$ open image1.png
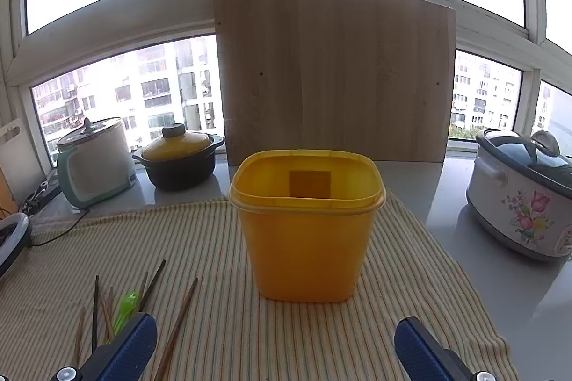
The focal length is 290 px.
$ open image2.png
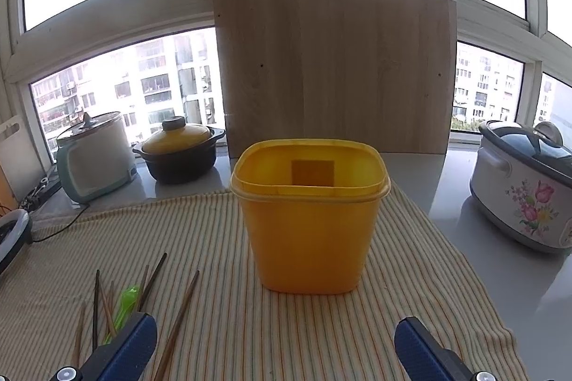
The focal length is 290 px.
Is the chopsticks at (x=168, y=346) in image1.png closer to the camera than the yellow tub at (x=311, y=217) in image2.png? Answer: no
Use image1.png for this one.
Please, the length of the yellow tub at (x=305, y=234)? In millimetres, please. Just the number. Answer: 174
